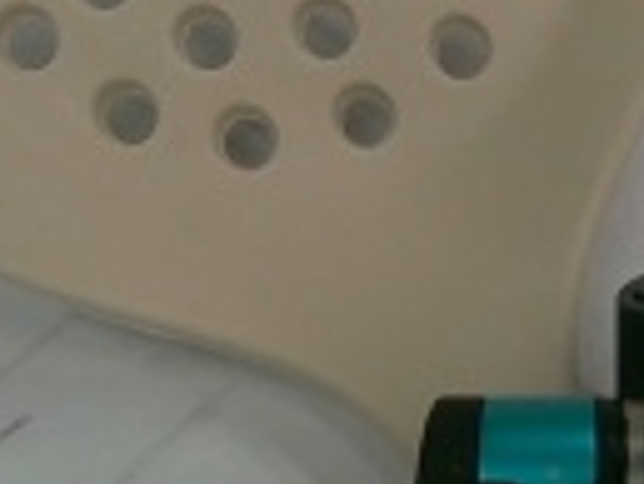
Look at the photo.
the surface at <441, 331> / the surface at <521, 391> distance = 9 mm
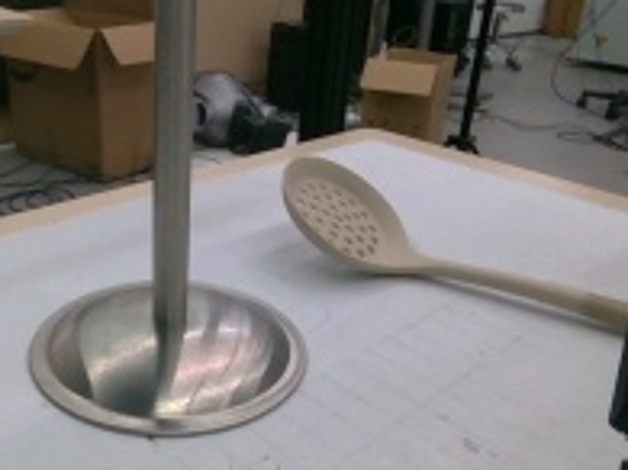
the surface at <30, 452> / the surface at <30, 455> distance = 3 mm
